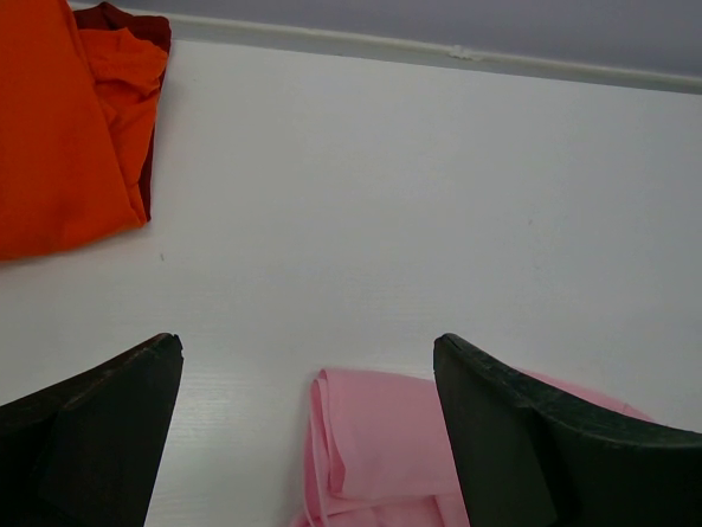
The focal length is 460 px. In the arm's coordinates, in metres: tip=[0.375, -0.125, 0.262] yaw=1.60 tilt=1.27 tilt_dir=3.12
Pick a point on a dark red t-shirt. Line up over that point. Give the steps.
Dark red t-shirt: at (133, 24)
Spot straight below the gripper: (267, 420)
Offset right in the image ≈ -0.143 m
Offset up in the image ≈ 0.347 m
Image right, in the arm's axes = (cos(yaw), sin(yaw)) = (cos(1.60), sin(1.60)) = (-0.029, 1.000)
Image up, in the arm's axes = (-sin(yaw), cos(yaw)) = (-1.000, -0.029)
Move = offset right * image right + offset up * image up = -0.143 * (-0.029, 1.000) + 0.347 * (-1.000, -0.029) = (-0.343, -0.153) m
Goal = tip + move = (0.375, -0.125) + (-0.343, -0.153) = (0.032, -0.278) m
Distance to move = sqrt((-0.343)^2 + (-0.153)^2) = 0.376 m
Lined up to begin with (within 0.02 m)? 0.376 >= 0.02, so no
